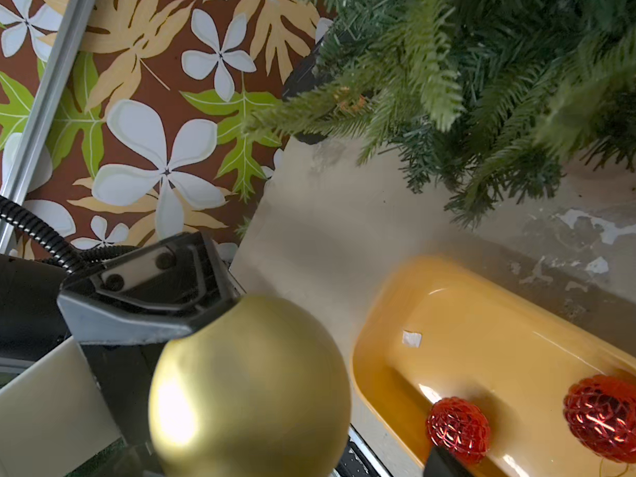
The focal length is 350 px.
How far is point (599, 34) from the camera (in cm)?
17.7
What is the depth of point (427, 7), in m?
0.139
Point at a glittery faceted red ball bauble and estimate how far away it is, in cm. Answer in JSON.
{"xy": [617, 419], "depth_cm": 23.8}
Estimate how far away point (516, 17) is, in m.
0.200
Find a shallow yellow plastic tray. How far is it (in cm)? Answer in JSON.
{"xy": [499, 354], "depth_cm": 34.5}
